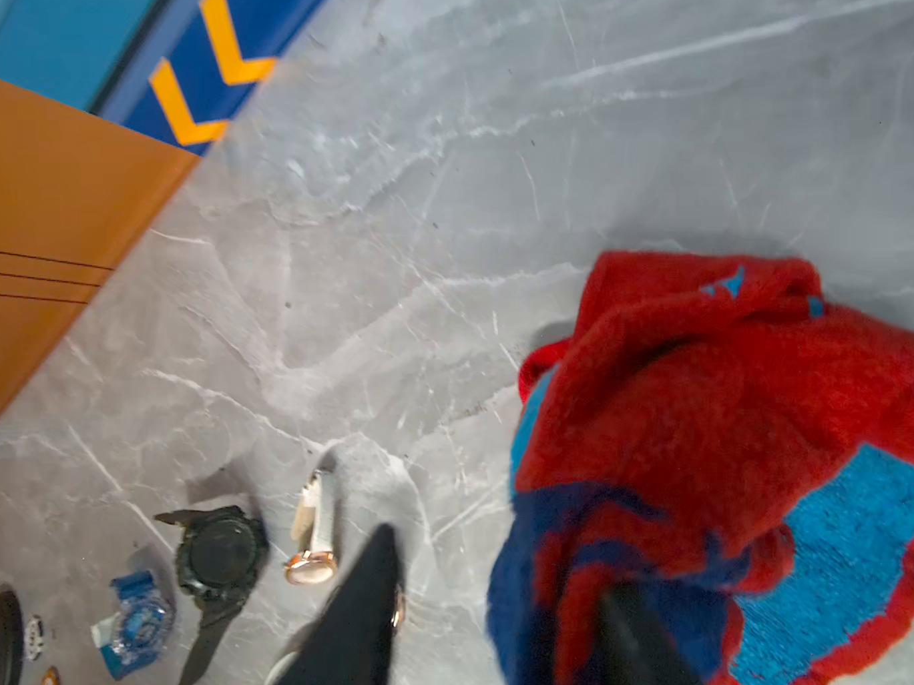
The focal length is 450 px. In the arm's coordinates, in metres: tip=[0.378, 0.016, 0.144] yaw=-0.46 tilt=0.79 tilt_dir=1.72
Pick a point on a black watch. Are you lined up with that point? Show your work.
Black watch: at (221, 555)
Where the gripper would land, going straight down: (498, 553)
Error right in the image ≈ -0.267 m
Error up in the image ≈ -0.076 m
Image right, in the arm's axes = (cos(yaw), sin(yaw)) = (cos(-0.46), sin(-0.46)) = (0.896, -0.444)
Image up, in the arm's axes = (-sin(yaw), cos(yaw)) = (0.444, 0.896)
Move = error right × image right + error up × image up = -0.267 × (0.896, -0.444) + (-0.076) × (0.444, 0.896) = (-0.273, 0.050) m
Target = tip + move = (0.378, 0.016) + (-0.273, 0.050) = (0.105, 0.066) m
Length of the move = √((-0.273)² + 0.050²) = 0.278 m
Lined up (within 0.02 m)? 0.278 ≥ 0.02, so no
